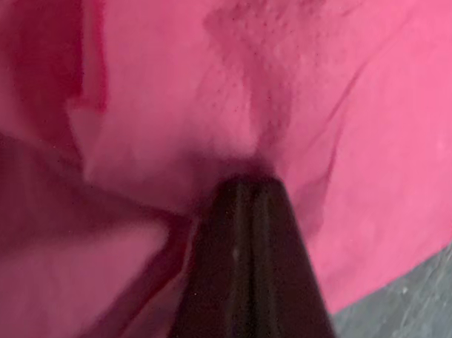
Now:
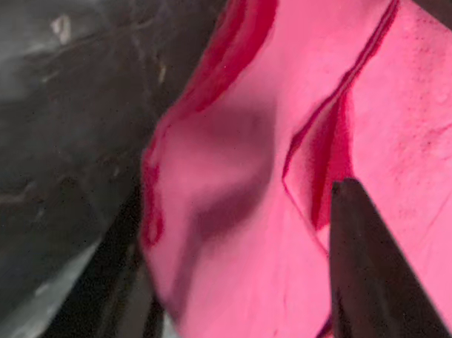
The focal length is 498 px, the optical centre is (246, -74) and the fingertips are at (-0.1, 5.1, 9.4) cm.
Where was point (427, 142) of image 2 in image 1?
out of view
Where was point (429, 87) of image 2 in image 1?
out of view
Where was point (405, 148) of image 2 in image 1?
[268, 3]
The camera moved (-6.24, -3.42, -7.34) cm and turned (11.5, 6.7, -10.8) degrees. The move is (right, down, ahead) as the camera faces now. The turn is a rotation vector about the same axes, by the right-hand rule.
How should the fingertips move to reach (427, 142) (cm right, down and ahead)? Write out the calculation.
Match in image 1: out of view, so can't triangulate
Estimated depth ≈ 15.2 cm
Right of the camera ≈ 5.5 cm
Down from the camera ≈ 6.2 cm
Offset = (right, down, depth) - fingertips = (5.5, 6.2, 15.2) - (-0.1, 5.1, 9.4) = (5.6, 1.1, 5.8) cm
If I closed now, would that point be between the fingertips? no
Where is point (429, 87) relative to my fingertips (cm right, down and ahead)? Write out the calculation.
Match in image 1: out of view, so can't triangulate
Estimated depth ≈ 15.1 cm
Right of the camera ≈ 5.5 cm
Down from the camera ≈ 4.6 cm
Offset = (right, down, depth) - fingertips = (5.5, 4.6, 15.1) - (-0.1, 5.1, 9.4) = (5.6, -0.5, 5.7) cm
If I closed now, would that point be between the fingertips? no
